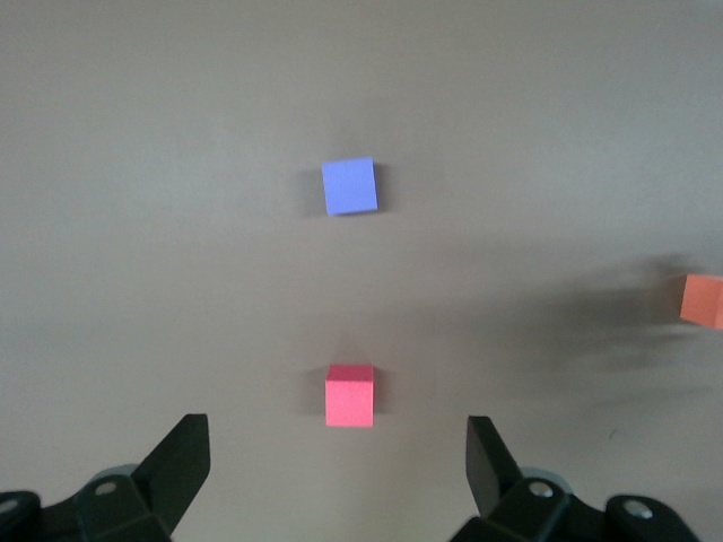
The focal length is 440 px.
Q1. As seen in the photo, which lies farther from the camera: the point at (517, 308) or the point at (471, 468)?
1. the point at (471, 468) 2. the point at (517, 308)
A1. 2. the point at (517, 308)

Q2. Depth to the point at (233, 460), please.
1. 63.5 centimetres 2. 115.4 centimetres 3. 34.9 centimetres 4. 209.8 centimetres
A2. 1. 63.5 centimetres

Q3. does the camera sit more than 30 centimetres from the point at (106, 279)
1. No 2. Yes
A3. 2. Yes

